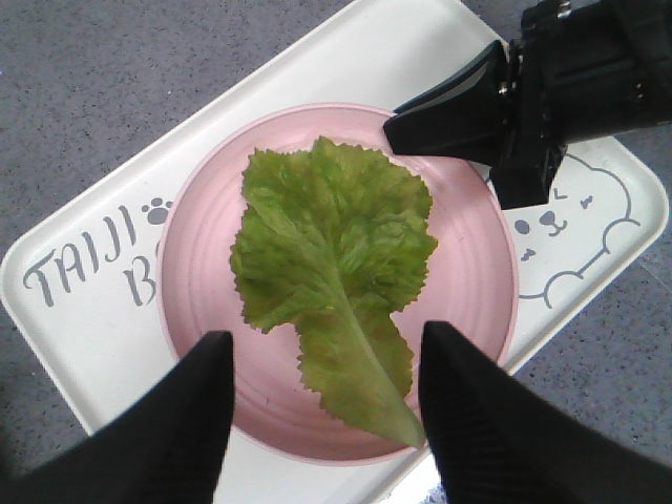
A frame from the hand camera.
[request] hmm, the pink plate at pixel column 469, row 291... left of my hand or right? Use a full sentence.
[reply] To bring the tool in line with the pink plate at pixel column 469, row 291, nudge it right.
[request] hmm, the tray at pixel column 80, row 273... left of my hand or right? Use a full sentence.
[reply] To bring the tool in line with the tray at pixel column 80, row 273, nudge it left.
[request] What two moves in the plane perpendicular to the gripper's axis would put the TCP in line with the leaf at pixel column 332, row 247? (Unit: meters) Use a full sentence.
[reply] To line the gripper up with the leaf at pixel column 332, row 247 in its own frame, it should move 0.006 meters right and 0.028 meters down.
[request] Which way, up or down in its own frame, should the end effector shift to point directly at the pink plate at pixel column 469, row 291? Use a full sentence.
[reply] To aim directly at the pink plate at pixel column 469, row 291, the end effector must shift, in its own frame, down.
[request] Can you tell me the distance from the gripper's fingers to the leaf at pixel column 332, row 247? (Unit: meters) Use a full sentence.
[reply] From the end effector fingertips to the leaf at pixel column 332, row 247 it is 0.132 meters.
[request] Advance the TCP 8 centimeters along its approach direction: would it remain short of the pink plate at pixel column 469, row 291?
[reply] Yes
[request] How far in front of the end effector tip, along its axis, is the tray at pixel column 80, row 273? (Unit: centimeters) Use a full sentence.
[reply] Only counting the approach direction, the tray at pixel column 80, row 273 is forward of the fingertip plane by 20.8 centimeters.
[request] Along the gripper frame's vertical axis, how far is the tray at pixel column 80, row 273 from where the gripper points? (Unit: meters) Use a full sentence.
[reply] For the arm to point straight at the tray at pixel column 80, row 273, its up/down shift in the end effector's frame is 0.080 meters down.
